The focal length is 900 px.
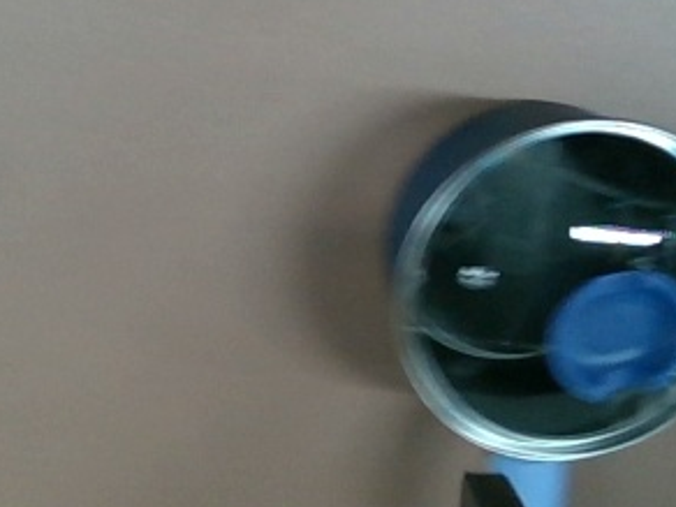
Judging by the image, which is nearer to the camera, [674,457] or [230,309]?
[230,309]

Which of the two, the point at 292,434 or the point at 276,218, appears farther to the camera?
the point at 292,434

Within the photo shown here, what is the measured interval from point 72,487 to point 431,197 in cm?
28.8

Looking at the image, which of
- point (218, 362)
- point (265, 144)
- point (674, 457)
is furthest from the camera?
point (674, 457)

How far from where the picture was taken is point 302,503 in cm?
55.8

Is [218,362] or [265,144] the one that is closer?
[265,144]

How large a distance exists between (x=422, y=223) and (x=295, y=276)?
0.117 m

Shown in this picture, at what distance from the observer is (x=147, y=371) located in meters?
0.519

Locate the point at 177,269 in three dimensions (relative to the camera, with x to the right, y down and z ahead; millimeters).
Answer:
(-91, 9, 502)

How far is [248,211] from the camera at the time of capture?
1.629 feet

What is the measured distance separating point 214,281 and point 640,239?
8.95 inches

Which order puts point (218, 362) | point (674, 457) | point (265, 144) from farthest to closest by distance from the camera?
point (674, 457) > point (218, 362) > point (265, 144)

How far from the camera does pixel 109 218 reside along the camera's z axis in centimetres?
48.8

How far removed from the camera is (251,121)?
18.93 inches

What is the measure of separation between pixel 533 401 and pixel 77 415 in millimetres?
257

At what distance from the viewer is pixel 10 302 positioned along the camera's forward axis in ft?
1.628

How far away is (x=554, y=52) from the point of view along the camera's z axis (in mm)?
490

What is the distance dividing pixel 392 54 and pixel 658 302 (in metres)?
0.184

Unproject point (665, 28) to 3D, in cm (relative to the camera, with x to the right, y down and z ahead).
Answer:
(17.6, -12.2, 49.3)

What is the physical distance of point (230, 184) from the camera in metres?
0.490

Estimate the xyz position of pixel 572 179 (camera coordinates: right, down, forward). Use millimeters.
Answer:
(120, -39, 473)

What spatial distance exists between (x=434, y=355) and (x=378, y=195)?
0.097 m

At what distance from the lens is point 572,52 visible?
49.1 centimetres
